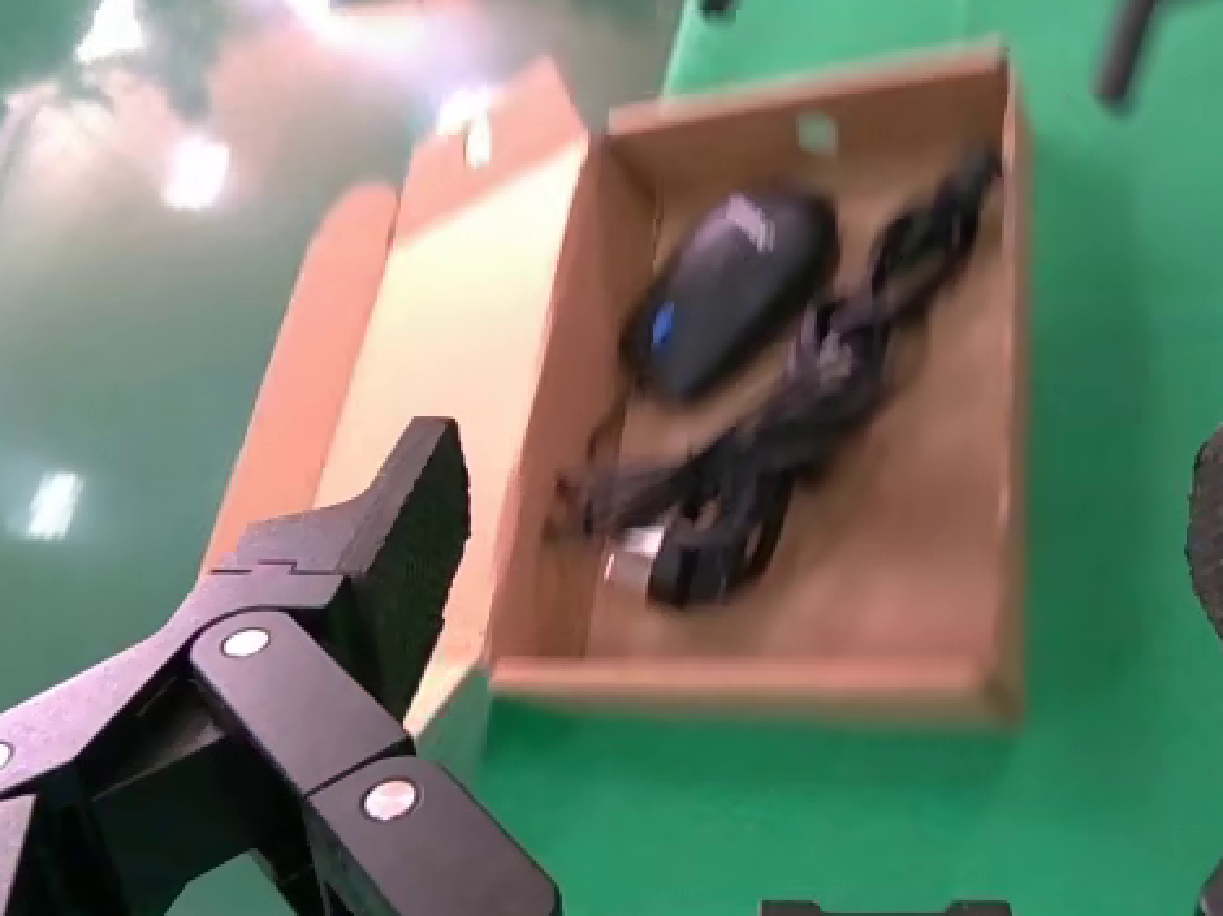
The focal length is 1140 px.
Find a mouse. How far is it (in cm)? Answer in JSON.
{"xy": [729, 282], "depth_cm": 44.4}
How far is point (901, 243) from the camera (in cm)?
43.1
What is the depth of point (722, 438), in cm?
40.5
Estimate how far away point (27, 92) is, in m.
0.822
